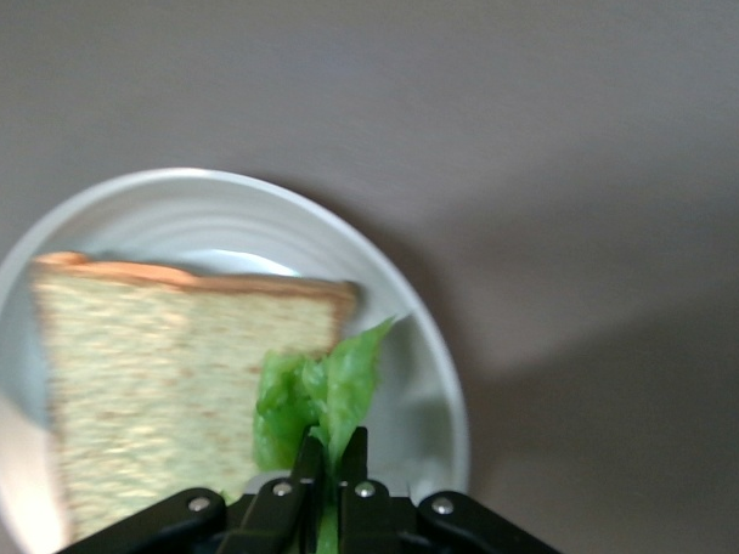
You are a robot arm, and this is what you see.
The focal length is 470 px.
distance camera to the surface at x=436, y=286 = 0.182 m.
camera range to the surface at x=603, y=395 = 0.175 m.
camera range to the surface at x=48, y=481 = 0.202 m.
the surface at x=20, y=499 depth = 0.199 m.
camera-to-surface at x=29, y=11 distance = 0.201 m.
